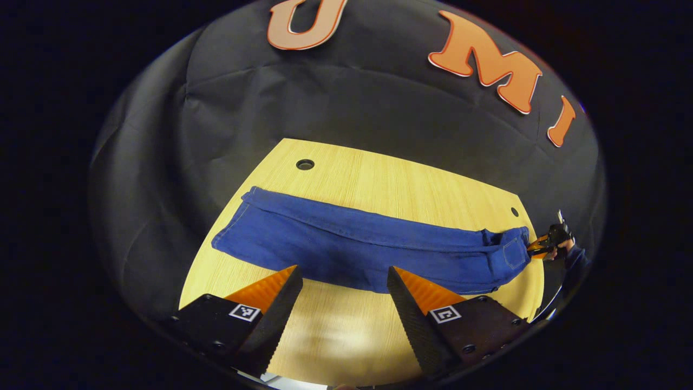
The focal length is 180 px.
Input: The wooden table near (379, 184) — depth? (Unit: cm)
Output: I'd say 50.4 cm.
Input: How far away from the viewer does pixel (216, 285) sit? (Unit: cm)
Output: The depth is 22.4 cm.
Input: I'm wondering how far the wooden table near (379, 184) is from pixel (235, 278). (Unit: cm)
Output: The distance is about 45.7 cm.
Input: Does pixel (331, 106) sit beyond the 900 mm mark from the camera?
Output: no
